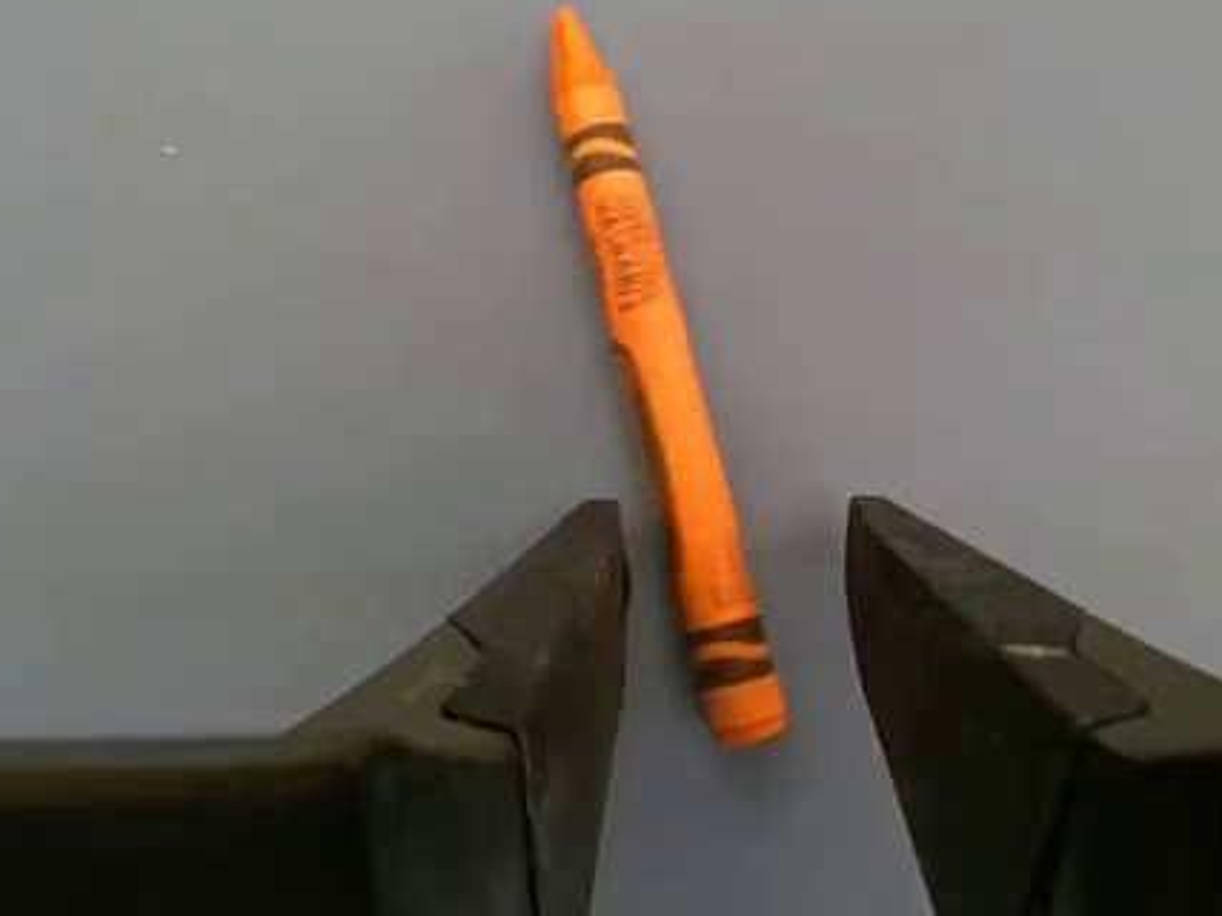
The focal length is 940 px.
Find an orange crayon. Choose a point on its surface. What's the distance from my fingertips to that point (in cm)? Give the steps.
Where the fingertips would meet: at (730, 562), depth ~ 10.9 cm
Orange crayon: at (739, 685), depth ~ 9.8 cm
Forward = object depth - fingertip depth = 9.8 - 10.9 = -1.1 cm
Right of the fingertips ~ 0.0 cm
Down from the fingertips ~ 1.1 cm
Straight-line distance = sqrt(forward**2 + right**2 + down**2) = sqrt((-1.1)**2 + 0.0**2 + 1.1**2) = 1.6 cm
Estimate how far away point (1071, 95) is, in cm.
12.2
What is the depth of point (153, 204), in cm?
10.4
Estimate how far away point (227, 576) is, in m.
0.097
